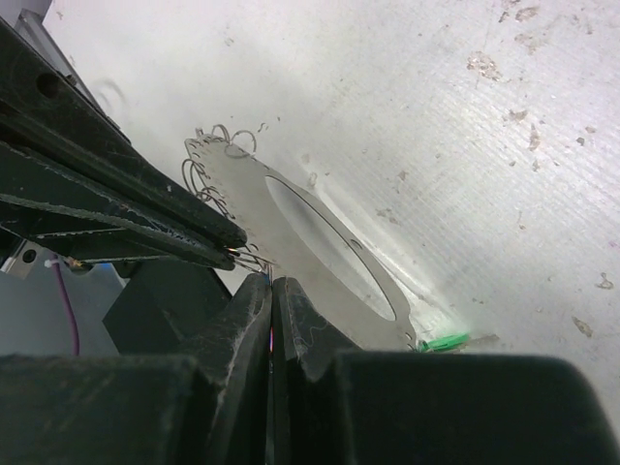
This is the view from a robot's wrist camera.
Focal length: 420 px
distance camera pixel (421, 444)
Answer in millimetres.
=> 30 mm.
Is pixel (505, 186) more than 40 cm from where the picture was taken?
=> Nope
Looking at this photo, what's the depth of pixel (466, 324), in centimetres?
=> Roughly 24.1 cm from the viewpoint.
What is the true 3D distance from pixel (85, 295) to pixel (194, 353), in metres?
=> I get 0.400 m.
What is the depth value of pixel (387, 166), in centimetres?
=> I'd say 26.8 cm.
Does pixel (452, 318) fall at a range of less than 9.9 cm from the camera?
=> Nope
